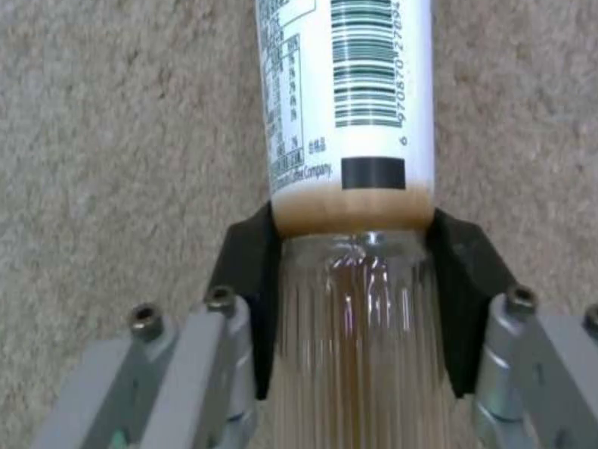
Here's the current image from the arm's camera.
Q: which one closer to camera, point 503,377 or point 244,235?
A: point 503,377
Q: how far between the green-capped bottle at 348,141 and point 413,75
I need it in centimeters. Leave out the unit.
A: 2.3
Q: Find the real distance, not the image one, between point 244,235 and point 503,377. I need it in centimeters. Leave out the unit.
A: 7.1
